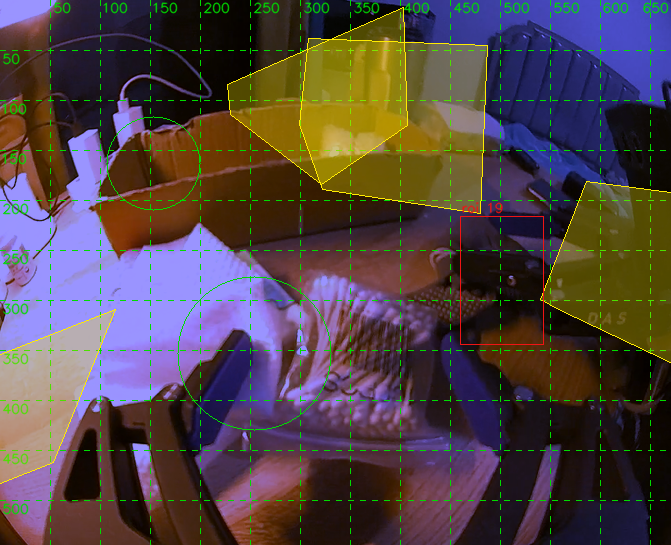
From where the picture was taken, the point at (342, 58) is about 1274 mm away.
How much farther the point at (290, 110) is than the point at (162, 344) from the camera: 135 mm.
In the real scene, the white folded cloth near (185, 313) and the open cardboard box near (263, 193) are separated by 89 mm, point to point.
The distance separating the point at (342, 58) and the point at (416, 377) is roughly 1713 mm.
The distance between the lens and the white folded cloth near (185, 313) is 117 mm.
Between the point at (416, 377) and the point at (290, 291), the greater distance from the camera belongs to the point at (290, 291).
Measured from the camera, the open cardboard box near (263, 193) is 169 mm away.
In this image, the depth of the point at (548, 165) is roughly 1097 mm.
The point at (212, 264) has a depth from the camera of 140 mm.
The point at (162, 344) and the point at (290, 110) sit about 237 mm from each other.
